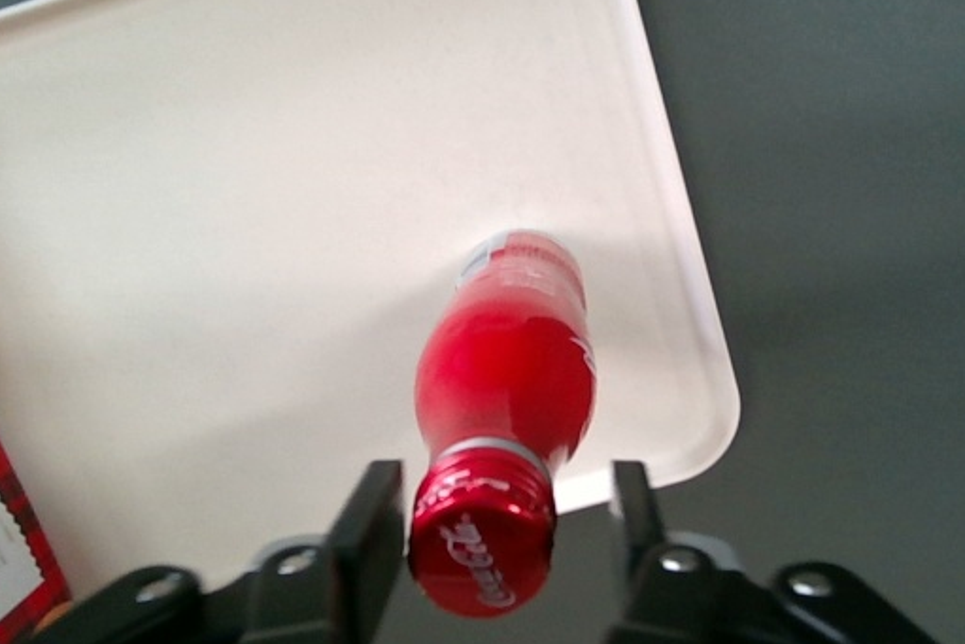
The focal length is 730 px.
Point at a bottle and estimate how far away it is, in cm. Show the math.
Pixel: (507, 378)
Opposite edges: (418, 420), (586, 427)
Size in the image = √((586 - 418)² + (427 - 420)²) = 168 px
True size ≈ 4.2 cm
Distance = focal length × true size / size in the image = 730 × 4.2 / 168 = 18.2 cm
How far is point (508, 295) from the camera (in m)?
0.202
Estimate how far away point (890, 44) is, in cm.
29.2
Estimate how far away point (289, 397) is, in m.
0.316
